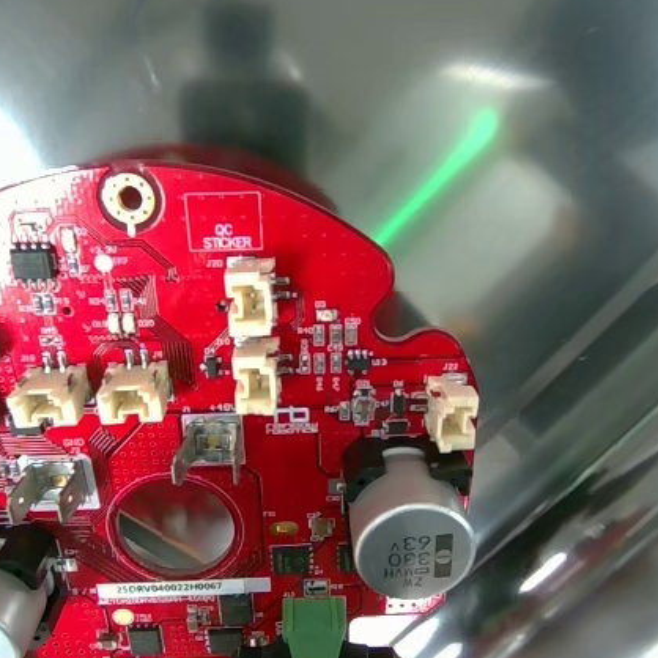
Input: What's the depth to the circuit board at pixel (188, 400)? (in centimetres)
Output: 9.4 centimetres
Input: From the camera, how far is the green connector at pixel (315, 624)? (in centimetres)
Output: 10.5 centimetres
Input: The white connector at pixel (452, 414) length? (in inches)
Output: 0.4 inches
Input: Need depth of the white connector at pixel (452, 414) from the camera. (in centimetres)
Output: 9.6 centimetres
